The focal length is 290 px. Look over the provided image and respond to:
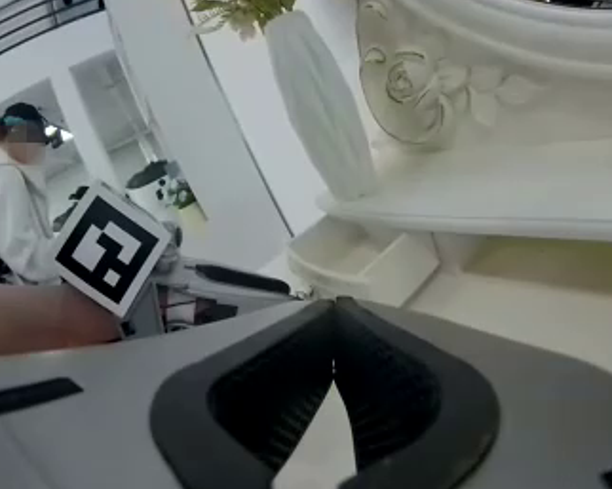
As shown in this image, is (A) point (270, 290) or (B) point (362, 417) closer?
(B) point (362, 417)

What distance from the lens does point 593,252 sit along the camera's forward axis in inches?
7.29

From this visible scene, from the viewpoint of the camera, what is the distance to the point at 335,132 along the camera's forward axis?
0.27 meters

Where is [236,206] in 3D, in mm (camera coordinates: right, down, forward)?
(-249, -129, 1019)

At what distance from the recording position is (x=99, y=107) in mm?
2568

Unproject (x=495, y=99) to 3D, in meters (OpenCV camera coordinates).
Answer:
(0.176, -0.125, 0.207)

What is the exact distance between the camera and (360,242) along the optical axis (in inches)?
14.42

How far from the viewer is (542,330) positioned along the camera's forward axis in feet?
0.59

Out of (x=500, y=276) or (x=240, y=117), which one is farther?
(x=240, y=117)

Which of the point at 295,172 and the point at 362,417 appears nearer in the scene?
the point at 362,417

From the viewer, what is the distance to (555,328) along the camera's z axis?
0.571 ft

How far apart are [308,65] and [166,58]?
83.0cm

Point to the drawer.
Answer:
(354, 265)

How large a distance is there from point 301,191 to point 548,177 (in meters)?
0.69

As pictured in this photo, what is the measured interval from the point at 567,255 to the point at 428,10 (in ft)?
0.85

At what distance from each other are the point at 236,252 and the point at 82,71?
8.971 feet

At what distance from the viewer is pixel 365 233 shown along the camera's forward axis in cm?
36.0

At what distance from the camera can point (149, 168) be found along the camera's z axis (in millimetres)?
1976
